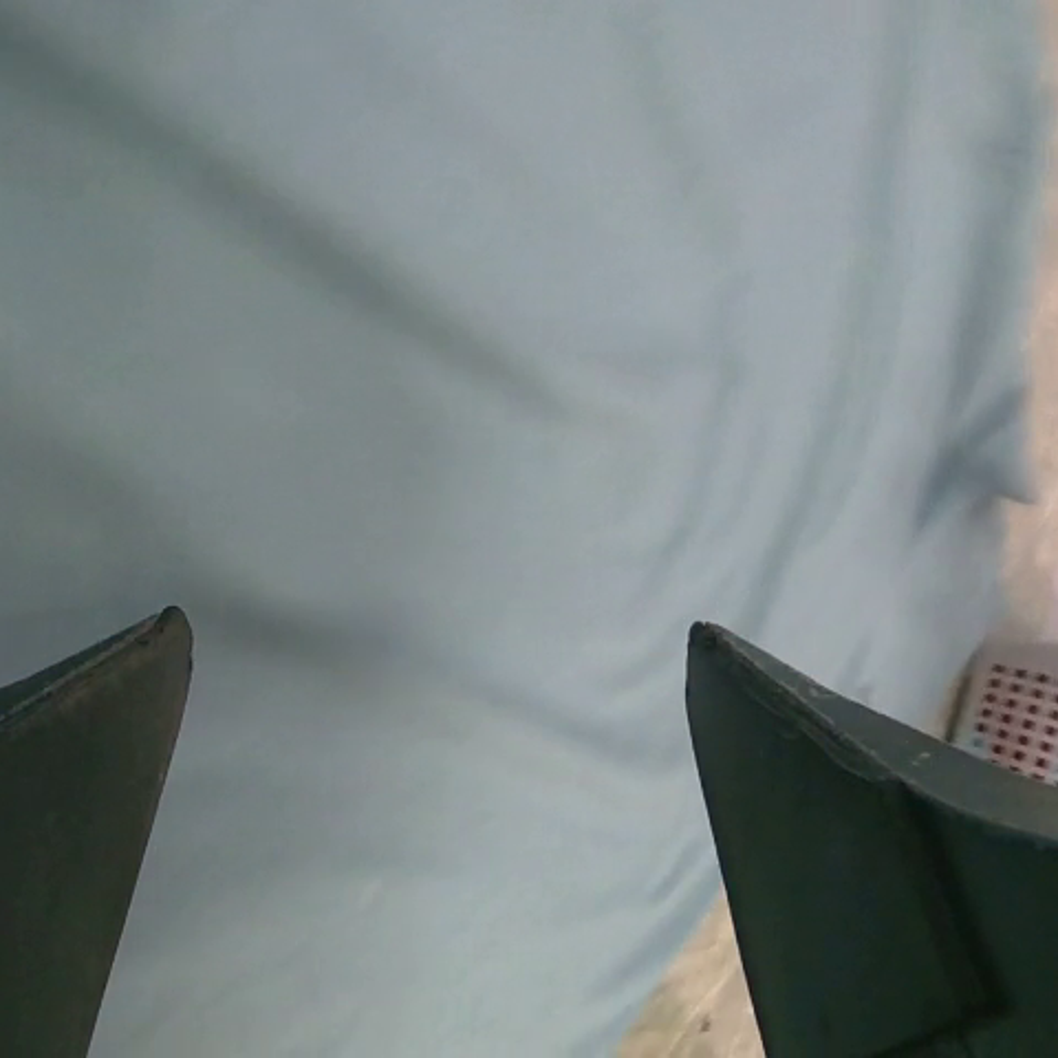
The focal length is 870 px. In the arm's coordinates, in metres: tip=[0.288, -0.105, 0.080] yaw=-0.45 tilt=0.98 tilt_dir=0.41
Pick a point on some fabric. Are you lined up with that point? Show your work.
Fabric: pixel (459, 347)
Spot straight below the gripper: (233, 566)
Offset right in the image ≈ 0.067 m
Offset up in the image ≈ 0.050 m
Image right, in the arm's axes = (cos(yaw), sin(yaw)) = (cos(-0.45), sin(-0.45)) = (0.900, -0.435)
Image up, in the arm's axes = (-sin(yaw), cos(yaw)) = (0.435, 0.900)
Move = offset right · image right + offset up · image up = 0.067 · (0.900, -0.435) + 0.050 · (0.435, 0.900) = (0.082, 0.016) m
New position = tip + move = (0.288, -0.105) + (0.082, 0.016) = (0.370, -0.089) m
Length of the move = √(0.082² + 0.016²) = 0.084 m
Lined up (within 0.02 m)? 0.084 ≥ 0.02, so no
